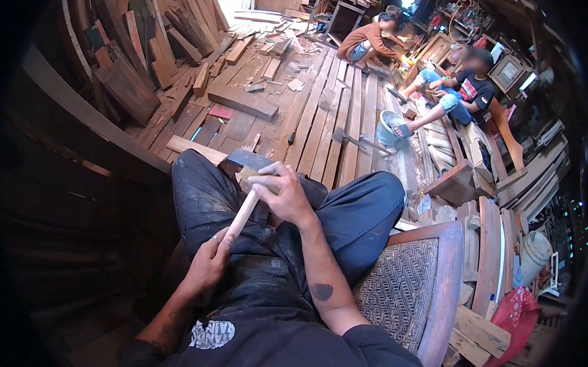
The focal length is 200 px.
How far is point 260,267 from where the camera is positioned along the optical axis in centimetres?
39.0

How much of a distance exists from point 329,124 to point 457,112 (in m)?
1.286

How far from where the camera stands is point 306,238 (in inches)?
15.09

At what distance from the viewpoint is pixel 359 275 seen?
0.429 m

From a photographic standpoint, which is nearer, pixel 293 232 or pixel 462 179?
pixel 293 232

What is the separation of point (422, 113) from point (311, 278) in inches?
94.17

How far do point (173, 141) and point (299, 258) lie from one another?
1207mm

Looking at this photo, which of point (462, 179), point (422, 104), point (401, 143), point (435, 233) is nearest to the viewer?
point (435, 233)

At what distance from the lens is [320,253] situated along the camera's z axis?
1.213 feet

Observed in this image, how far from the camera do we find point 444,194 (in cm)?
134.8

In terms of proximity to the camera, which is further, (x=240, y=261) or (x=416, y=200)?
(x=416, y=200)

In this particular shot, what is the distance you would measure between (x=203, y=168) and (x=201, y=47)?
5.952 feet

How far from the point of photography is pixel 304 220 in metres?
0.377

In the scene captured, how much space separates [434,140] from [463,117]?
450mm

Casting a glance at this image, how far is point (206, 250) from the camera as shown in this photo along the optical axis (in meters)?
0.325

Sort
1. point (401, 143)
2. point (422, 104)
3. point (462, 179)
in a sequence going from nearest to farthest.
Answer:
point (462, 179), point (401, 143), point (422, 104)

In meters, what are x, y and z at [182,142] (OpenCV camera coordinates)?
(-0.746, -0.269, 1.136)

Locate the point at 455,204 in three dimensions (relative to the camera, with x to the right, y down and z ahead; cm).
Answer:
(167.3, 22.8, 149.9)

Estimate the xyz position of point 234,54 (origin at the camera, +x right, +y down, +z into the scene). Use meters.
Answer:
(-0.596, -1.279, 1.574)

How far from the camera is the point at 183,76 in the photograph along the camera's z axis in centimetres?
140.0

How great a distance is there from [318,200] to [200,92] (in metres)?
1.444

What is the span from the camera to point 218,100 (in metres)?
1.372

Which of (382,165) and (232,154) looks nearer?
(232,154)
